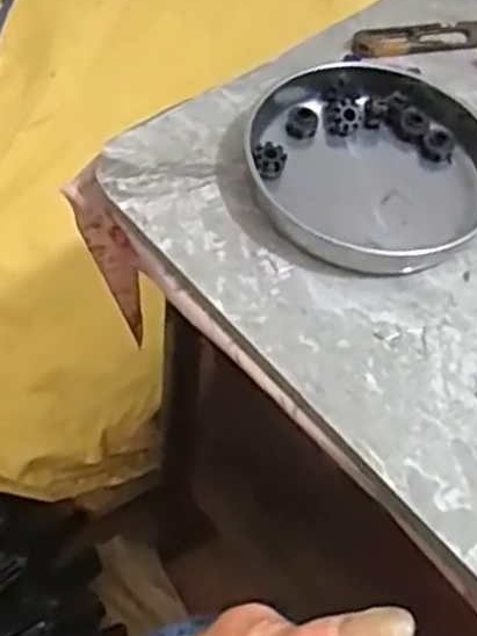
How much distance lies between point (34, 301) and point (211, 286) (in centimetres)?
55.3

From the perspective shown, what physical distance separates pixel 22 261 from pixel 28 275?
0.018 m

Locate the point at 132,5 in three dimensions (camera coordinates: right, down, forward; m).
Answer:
(-0.138, -0.407, 1.020)

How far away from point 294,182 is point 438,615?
627 millimetres

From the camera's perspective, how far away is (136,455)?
0.970 meters

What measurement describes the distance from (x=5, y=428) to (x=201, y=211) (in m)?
0.541

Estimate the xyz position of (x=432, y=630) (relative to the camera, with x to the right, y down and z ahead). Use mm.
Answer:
(206, 326, 926)

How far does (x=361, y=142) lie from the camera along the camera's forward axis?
1.615 ft

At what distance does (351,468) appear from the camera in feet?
1.264

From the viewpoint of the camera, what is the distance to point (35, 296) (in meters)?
0.930

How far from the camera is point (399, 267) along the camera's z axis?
0.435 meters

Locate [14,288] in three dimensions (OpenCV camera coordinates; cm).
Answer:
(-25.4, -3.6, 93.2)

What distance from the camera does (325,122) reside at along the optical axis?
49.1 centimetres

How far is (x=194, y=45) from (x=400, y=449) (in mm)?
776

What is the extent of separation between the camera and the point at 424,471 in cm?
37.9

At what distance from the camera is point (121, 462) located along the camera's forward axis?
37.84 inches

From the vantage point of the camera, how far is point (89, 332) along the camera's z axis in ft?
2.997
